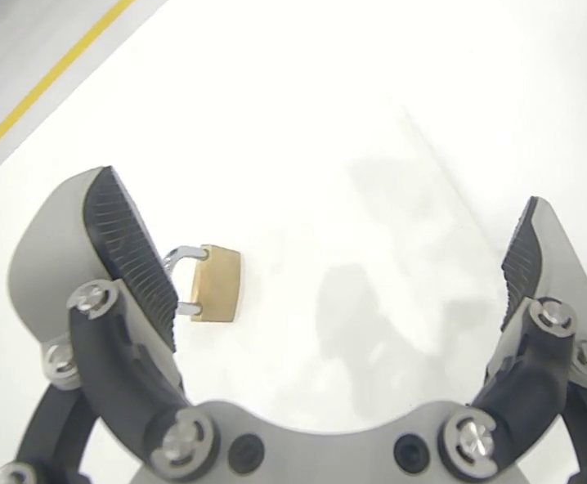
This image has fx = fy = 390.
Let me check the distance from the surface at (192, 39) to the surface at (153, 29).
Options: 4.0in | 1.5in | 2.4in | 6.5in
2.4in

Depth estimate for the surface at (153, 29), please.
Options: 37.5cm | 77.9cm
37.5cm

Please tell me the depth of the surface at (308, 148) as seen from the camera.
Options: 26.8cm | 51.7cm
26.8cm

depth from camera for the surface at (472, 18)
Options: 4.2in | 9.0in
9.0in

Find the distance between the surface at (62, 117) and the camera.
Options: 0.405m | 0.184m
0.405m

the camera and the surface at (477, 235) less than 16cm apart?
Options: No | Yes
No

